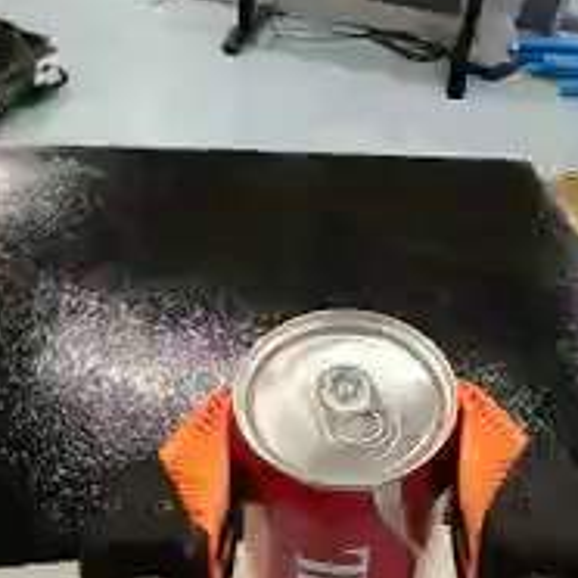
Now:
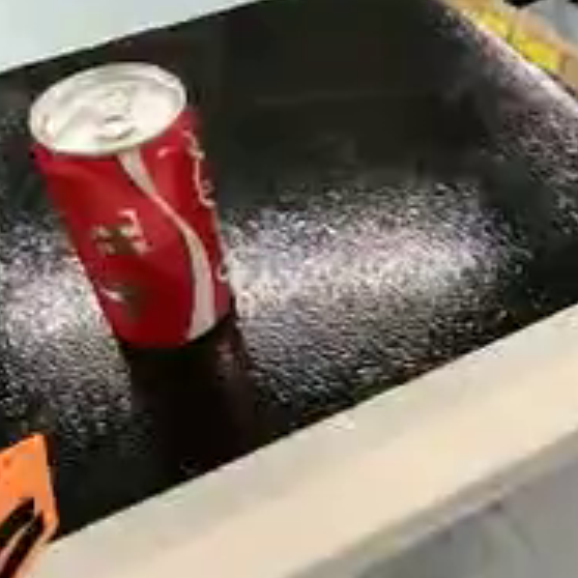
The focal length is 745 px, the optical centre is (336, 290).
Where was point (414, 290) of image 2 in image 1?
hidden
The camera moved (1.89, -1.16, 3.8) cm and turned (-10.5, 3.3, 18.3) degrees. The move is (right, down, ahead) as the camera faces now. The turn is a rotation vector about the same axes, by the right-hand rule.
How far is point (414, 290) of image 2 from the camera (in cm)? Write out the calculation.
Same point in image 1: hidden, so can't triangulate
Estimated depth ≈ 33.5 cm
